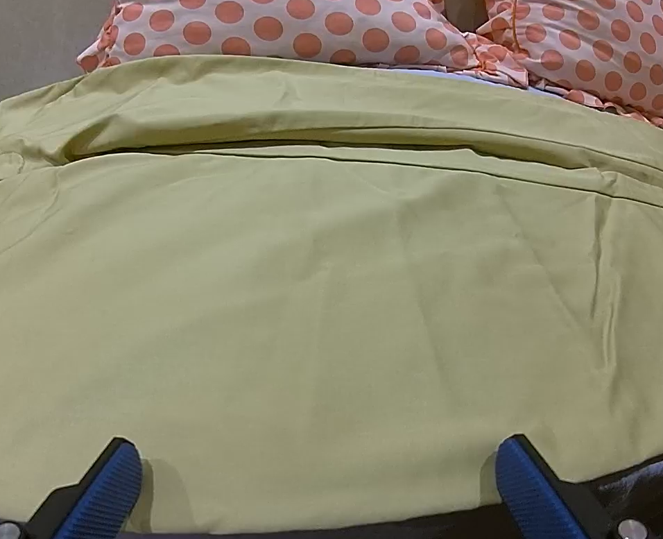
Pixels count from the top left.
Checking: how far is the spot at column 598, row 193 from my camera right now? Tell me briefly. It's roughly 0.235 meters from the lens.
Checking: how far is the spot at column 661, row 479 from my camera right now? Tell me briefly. It's roughly 0.102 meters from the lens.
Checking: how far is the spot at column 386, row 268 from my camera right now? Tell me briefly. It's roughly 0.167 meters from the lens.
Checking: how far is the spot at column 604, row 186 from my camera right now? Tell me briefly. It's roughly 0.242 meters from the lens.
